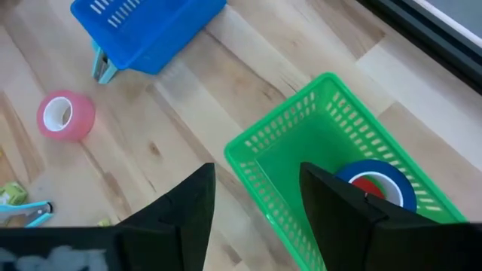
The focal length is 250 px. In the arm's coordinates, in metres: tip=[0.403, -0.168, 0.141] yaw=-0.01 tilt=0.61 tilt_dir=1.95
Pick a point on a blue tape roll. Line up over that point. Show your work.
Blue tape roll: at (374, 181)
Spot straight below the gripper: (288, 180)
Error right in the image ≈ 0.070 m
Error up in the image ≈ -0.001 m
Image right, in the arm's axes = (cos(yaw), sin(yaw)) = (cos(-0.01), sin(-0.01)) = (1.000, -0.010)
Image up, in the arm's axes = (-sin(yaw), cos(yaw)) = (0.010, 1.000)
Move = error right * image right + error up * image up = 0.070 * (1.000, -0.010) + (-0.001) * (0.010, 1.000) = (0.070, -0.002) m
New position = tip + move = (0.403, -0.168) + (0.070, -0.002) = (0.473, -0.170) m
Distance to move = sqrt(0.070^2 + (-0.002)^2) = 0.070 m
Lined up before moving (within 0.02 m)? 0.070 >= 0.02, so no
